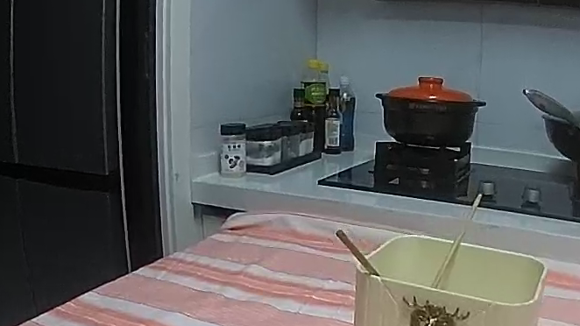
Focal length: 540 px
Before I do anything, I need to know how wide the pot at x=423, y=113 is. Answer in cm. 20.7 cm.
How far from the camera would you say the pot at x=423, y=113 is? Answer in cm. 110.5 cm.
